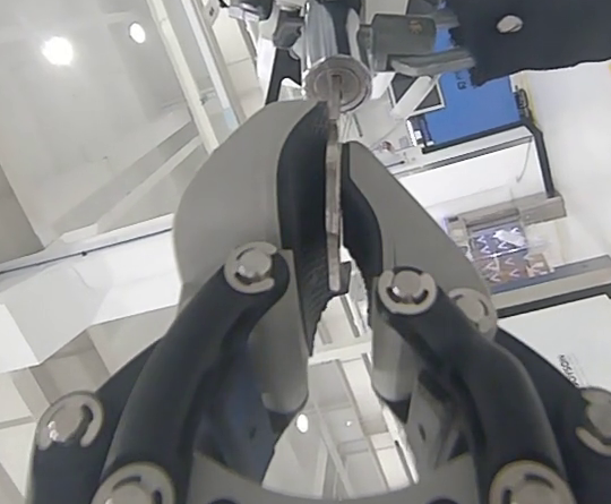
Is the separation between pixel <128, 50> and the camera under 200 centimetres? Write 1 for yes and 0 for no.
0
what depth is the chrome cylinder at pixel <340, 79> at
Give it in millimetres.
About 140 millimetres from the camera.
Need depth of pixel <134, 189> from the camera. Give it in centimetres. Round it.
About 542 centimetres from the camera.
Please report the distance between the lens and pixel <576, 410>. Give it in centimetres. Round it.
Somewhere near 8 centimetres.
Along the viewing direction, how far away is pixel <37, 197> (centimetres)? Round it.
Around 469 centimetres.
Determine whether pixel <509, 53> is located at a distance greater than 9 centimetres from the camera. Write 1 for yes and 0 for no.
1
